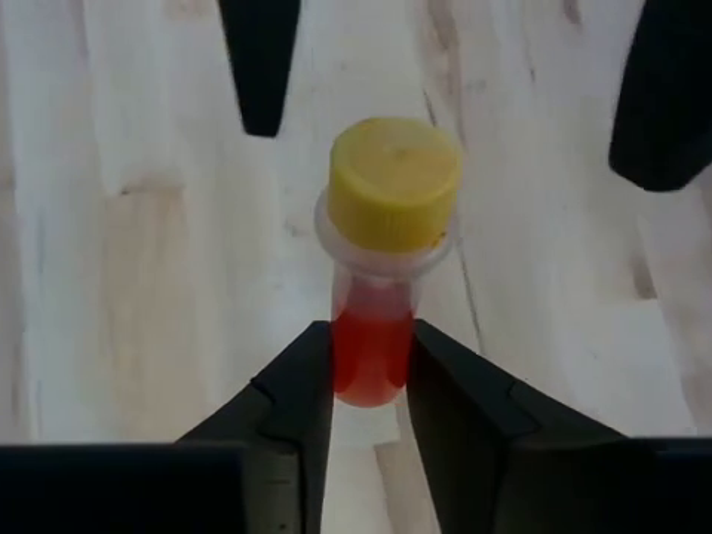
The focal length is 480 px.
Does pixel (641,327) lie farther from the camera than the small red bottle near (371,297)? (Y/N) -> Y
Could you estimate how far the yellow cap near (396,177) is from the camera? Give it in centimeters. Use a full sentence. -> The range from the camera to the yellow cap near (396,177) is 5.7 cm.
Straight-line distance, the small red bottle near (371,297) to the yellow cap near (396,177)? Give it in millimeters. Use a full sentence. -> Going straight from the small red bottle near (371,297) to the yellow cap near (396,177) covers 25 mm.
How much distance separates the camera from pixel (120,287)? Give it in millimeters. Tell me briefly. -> Along the camera's viewing axis, pixel (120,287) is 237 mm out.
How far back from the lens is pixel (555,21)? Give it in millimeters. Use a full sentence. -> Seen from the camera, pixel (555,21) lies at a depth of 255 mm.
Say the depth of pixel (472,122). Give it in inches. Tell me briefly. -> The range from the camera to pixel (472,122) is 9.7 in.
